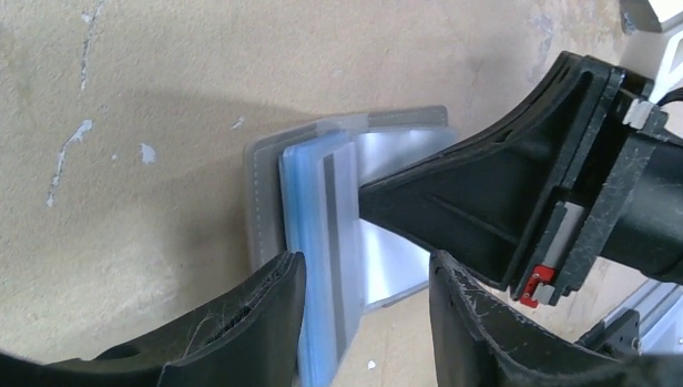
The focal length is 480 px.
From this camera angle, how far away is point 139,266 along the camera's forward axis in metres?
0.183

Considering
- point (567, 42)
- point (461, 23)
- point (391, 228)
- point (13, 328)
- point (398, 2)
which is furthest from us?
point (567, 42)

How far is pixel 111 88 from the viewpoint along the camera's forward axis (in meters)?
0.169

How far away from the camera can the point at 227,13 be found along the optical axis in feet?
0.619

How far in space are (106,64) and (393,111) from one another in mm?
134

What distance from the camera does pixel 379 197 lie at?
0.704 ft

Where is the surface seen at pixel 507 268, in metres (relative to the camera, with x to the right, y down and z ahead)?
(0.070, 0.032, 0.196)

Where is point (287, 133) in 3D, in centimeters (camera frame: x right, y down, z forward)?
(-2.3, -2.6, 20.9)

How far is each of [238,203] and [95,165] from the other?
0.054m

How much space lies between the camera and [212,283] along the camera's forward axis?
0.201 m

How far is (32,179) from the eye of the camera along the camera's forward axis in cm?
16.0

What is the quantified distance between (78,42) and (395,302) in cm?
19.1

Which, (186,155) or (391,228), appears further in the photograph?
(391,228)

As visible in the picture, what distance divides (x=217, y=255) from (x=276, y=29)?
0.097 metres

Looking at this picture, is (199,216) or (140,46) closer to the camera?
(140,46)

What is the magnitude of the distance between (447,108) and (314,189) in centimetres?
12.9

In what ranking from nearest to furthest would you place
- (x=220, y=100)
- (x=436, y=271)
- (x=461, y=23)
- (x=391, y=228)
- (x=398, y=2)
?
(x=436, y=271)
(x=220, y=100)
(x=391, y=228)
(x=398, y=2)
(x=461, y=23)

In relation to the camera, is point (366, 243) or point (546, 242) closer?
point (546, 242)

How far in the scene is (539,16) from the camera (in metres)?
0.320

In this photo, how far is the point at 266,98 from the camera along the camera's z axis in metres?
0.204

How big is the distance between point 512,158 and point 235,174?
113mm

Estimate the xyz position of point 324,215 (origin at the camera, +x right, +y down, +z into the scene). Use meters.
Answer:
(-0.006, 0.008, 0.184)

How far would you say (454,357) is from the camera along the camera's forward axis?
0.309ft
